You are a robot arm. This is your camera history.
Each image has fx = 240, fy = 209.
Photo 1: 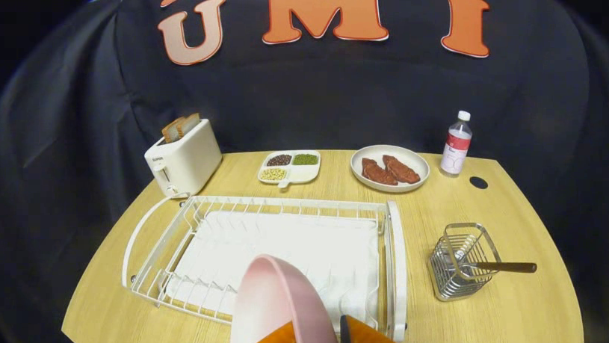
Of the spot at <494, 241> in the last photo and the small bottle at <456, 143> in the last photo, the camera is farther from the small bottle at <456, 143> in the last photo.
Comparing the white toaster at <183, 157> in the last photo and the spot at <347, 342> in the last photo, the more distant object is the white toaster at <183, 157> in the last photo.
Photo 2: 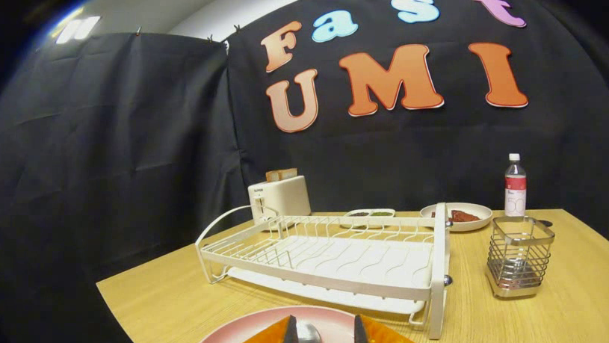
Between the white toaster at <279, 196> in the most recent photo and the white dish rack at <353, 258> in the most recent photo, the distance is 330 millimeters.
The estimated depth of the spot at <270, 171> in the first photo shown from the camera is 602 millimeters.
